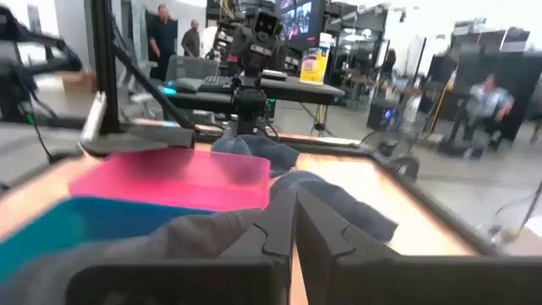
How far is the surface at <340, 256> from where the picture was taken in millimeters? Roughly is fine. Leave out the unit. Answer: 58
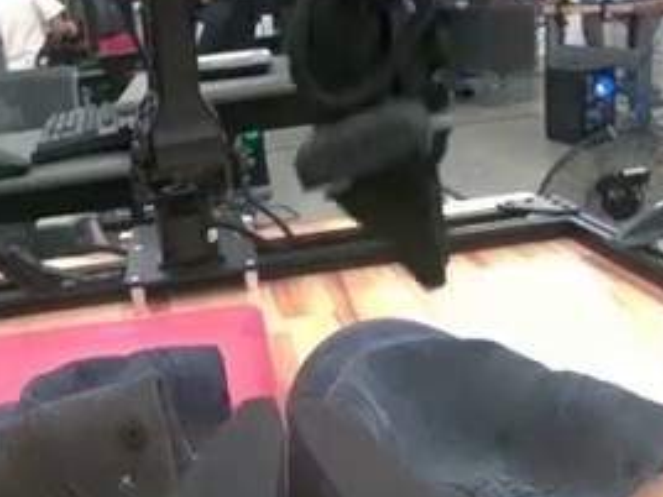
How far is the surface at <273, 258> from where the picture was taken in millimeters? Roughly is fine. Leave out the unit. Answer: 776
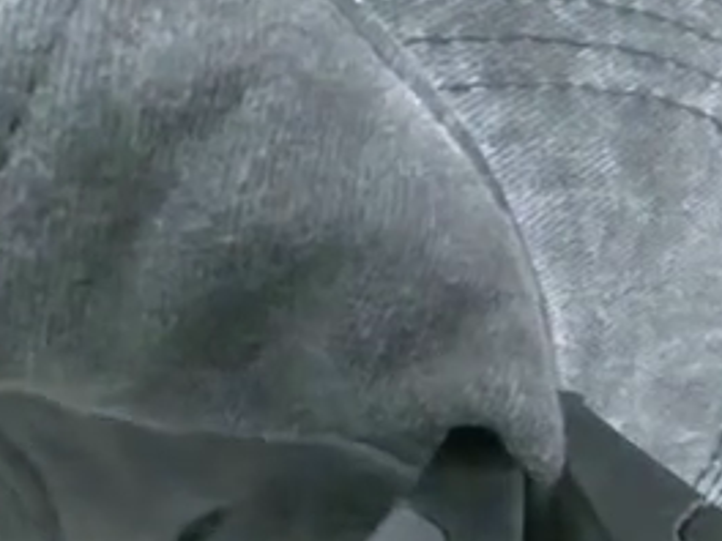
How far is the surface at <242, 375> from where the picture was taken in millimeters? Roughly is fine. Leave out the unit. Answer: 107
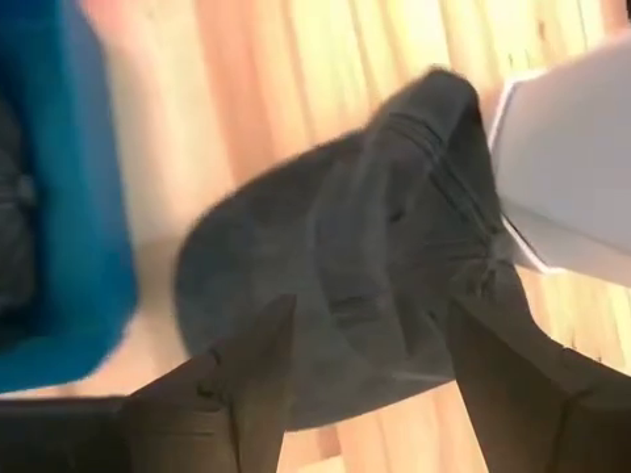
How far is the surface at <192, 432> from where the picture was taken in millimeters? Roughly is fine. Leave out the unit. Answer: 44
